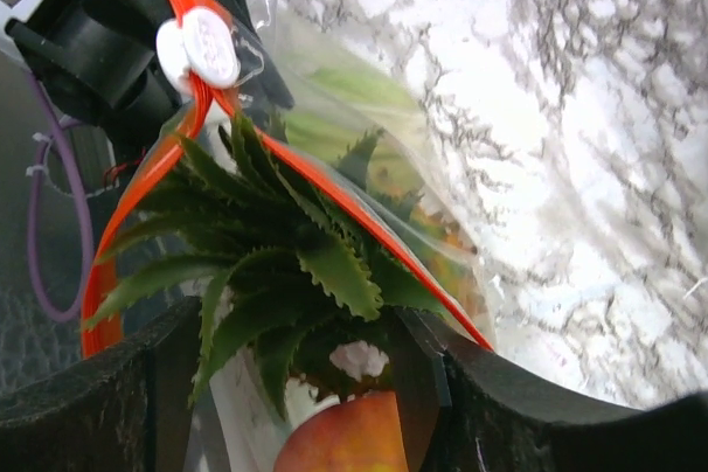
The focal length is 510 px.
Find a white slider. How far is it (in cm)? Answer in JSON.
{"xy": [194, 46], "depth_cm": 9.9}
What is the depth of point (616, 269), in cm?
36.0
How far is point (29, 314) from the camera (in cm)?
42.1
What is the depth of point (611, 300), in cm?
35.3
